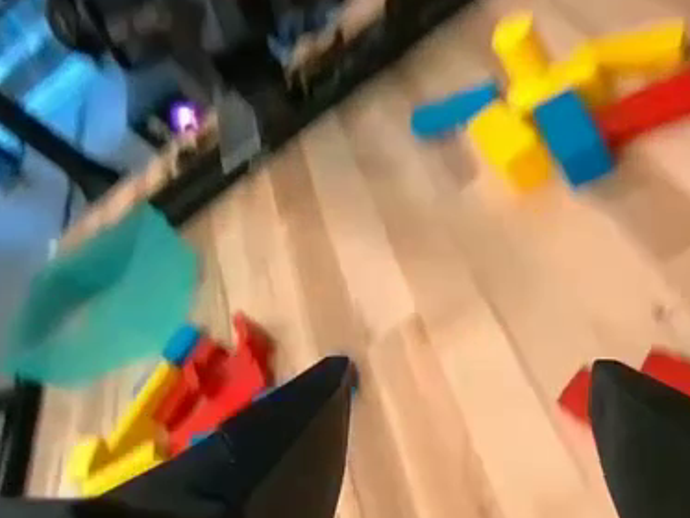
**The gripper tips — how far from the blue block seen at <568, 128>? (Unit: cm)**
approx. 30.3 cm

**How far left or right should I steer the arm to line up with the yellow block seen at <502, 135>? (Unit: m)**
0.045 m right

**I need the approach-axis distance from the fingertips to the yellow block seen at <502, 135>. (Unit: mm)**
approx. 321 mm

